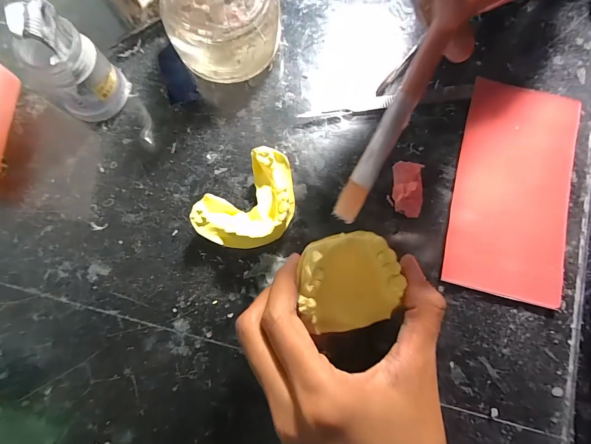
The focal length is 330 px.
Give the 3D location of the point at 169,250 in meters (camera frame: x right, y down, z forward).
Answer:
(-0.084, 0.019, 0.216)

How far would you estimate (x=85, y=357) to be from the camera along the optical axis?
0.20 metres

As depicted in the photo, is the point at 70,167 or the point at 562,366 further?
the point at 70,167

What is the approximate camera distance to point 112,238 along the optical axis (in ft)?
0.71

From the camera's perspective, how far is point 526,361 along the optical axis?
205 millimetres

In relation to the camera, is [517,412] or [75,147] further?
[75,147]

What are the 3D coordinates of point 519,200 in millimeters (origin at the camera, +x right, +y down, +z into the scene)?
(152, -15, 219)

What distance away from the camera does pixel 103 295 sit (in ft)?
0.69

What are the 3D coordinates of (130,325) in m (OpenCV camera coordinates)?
(-0.106, 0.066, 0.209)

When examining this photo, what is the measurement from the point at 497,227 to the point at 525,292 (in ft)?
0.14

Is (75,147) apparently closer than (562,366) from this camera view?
No

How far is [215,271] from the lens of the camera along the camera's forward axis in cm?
21.3

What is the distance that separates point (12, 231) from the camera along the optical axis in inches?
8.59

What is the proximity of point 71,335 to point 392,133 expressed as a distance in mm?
224

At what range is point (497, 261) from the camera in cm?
21.3

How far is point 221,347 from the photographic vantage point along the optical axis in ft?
0.68

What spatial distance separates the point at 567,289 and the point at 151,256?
275 mm

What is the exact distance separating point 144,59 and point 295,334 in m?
0.23

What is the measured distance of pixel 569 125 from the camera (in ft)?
0.75

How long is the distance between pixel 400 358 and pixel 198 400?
126mm

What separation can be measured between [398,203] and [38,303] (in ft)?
0.79
